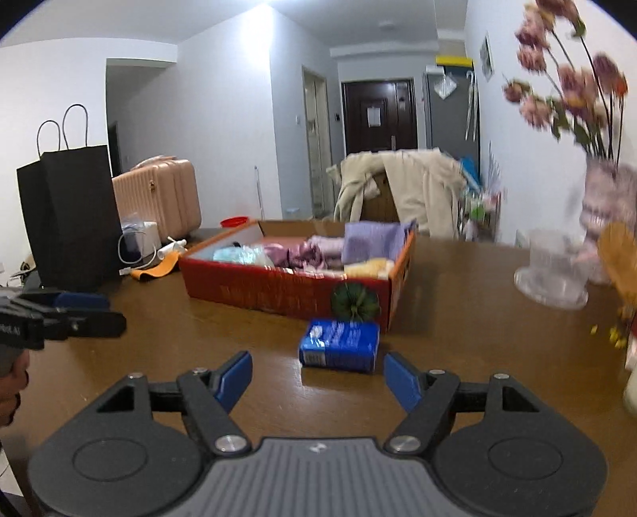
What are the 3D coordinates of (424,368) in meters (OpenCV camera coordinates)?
(0.103, 0.081, 0.274)

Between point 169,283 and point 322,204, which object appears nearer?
point 169,283

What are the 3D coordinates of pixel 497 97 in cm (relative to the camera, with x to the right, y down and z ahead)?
(119.7, -129.2, 143.6)

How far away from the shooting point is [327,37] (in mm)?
3071

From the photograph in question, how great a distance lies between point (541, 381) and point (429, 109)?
2.986 meters

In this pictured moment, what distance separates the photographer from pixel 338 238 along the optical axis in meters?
0.521

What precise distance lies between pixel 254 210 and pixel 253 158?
1.865 ft

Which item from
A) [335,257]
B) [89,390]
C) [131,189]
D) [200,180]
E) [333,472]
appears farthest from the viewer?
[200,180]

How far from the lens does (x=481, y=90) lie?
1.917 metres

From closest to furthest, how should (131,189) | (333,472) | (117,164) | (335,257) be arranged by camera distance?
(333,472) → (335,257) → (131,189) → (117,164)

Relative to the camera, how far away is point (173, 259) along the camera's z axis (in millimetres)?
571

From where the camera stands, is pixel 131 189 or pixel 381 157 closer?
pixel 131 189

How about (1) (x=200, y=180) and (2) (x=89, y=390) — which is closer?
(2) (x=89, y=390)

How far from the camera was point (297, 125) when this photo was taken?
10.042ft

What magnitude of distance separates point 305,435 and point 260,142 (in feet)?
9.924

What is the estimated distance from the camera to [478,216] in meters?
1.715

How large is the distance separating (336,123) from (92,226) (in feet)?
14.562

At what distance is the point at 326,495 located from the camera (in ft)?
0.135

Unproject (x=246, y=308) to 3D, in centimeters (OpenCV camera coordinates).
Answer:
(-10.5, 2.9, 40.5)

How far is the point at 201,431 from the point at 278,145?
309.2 cm

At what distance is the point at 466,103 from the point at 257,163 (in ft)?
7.274

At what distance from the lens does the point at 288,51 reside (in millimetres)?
2538

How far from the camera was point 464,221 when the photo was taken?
1819mm
